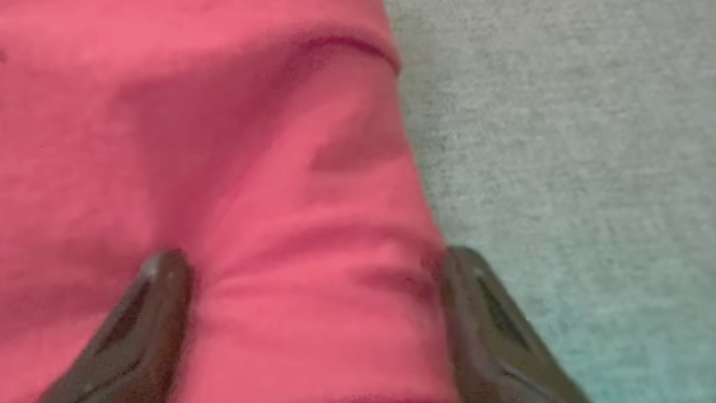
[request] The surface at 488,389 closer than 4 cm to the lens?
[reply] No.
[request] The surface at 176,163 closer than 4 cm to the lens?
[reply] No.
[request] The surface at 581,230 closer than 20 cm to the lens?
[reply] Yes.
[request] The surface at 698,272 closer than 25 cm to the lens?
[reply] Yes.
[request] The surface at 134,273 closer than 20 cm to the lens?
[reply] Yes.
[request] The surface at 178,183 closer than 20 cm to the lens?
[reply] Yes.
